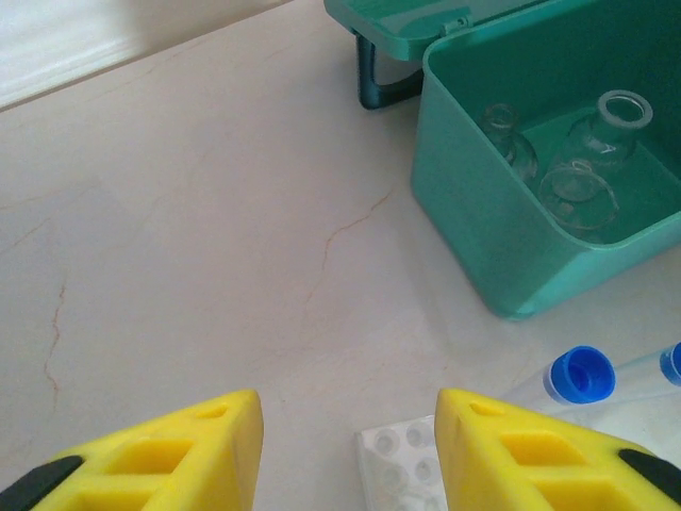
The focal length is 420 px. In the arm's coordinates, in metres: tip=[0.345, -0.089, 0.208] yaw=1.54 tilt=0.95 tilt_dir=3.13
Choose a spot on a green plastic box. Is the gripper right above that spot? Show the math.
Green plastic box: at (545, 58)
Spot straight below the gripper: (358, 455)
Gap right in the picture ≈ 0.142 m
Gap up in the picture ≈ 0.255 m
Picture right, in the arm's axes = (cos(yaw), sin(yaw)) = (cos(1.54), sin(1.54)) = (0.031, 1.000)
Picture up, in the arm's axes = (-sin(yaw), cos(yaw)) = (-1.000, 0.031)
Move = gap right · picture right + gap up · picture up = 0.142 · (0.031, 1.000) + 0.255 · (-1.000, 0.031) = (-0.251, 0.150) m
Target = tip + move = (0.345, -0.089) + (-0.251, 0.150) = (0.094, 0.061) m
Distance to move = √((-0.251)² + 0.150²) = 0.292 m
Lined up (within 0.02 m)? 0.292 ≥ 0.02, so no
